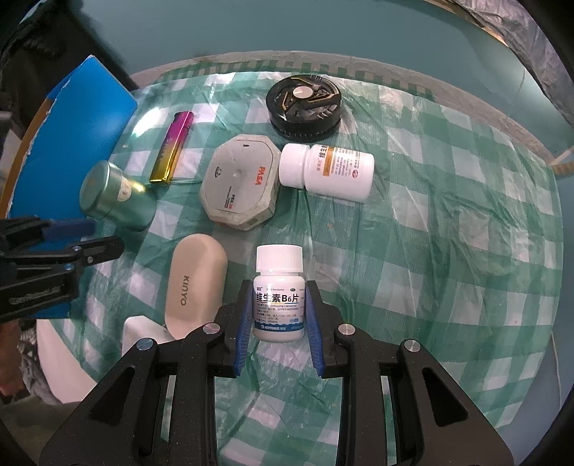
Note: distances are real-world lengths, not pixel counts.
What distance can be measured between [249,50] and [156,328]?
861 millimetres

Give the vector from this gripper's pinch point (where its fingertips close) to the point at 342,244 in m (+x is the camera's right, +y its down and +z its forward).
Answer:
(0.041, -0.029, 0.010)

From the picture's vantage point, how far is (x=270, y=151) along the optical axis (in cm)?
14.2

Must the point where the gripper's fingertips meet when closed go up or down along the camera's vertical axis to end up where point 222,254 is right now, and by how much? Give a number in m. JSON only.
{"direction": "up", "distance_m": 0.022}

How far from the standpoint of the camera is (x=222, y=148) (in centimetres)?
14.9

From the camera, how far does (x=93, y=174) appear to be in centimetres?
11.9

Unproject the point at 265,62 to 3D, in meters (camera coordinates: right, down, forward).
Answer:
(-0.044, -0.591, 0.608)

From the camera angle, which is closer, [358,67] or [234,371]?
[234,371]

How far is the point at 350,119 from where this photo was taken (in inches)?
6.22

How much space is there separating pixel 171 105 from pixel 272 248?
0.704ft

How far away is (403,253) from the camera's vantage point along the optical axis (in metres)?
0.130

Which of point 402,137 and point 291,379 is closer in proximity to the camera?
point 291,379

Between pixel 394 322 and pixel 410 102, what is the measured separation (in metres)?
0.189

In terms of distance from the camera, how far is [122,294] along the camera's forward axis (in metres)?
0.161

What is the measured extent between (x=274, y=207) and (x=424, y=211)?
10.8 centimetres

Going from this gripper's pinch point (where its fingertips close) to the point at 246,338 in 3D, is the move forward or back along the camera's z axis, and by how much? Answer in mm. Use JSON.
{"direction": "back", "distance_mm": 44}

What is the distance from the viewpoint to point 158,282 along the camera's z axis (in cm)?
15.7

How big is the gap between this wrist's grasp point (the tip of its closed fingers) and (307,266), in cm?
2.5

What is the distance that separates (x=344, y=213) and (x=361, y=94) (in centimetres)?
11.9

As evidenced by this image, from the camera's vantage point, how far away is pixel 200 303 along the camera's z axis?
12.2 cm

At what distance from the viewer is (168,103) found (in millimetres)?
205

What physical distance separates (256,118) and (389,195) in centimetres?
12.6

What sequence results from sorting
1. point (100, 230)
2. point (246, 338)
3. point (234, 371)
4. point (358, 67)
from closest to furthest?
point (234, 371), point (246, 338), point (100, 230), point (358, 67)

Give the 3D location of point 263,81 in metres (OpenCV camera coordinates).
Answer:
(-0.014, -0.148, 0.182)

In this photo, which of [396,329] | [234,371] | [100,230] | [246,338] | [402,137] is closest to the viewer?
[234,371]

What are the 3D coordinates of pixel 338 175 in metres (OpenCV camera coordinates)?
(0.034, -0.032, 0.120)

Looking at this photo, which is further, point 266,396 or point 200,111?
point 200,111
